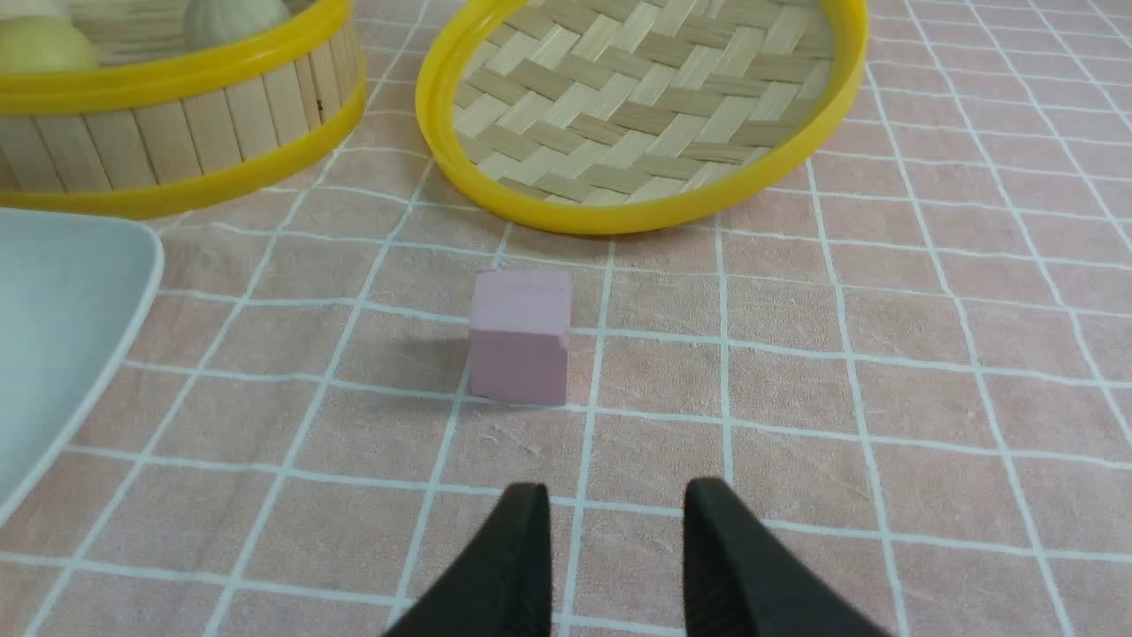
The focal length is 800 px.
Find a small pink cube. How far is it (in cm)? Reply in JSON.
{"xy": [520, 297], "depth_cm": 27.4}
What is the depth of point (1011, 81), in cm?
49.8
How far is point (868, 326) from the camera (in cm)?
32.0
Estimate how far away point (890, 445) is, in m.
0.275
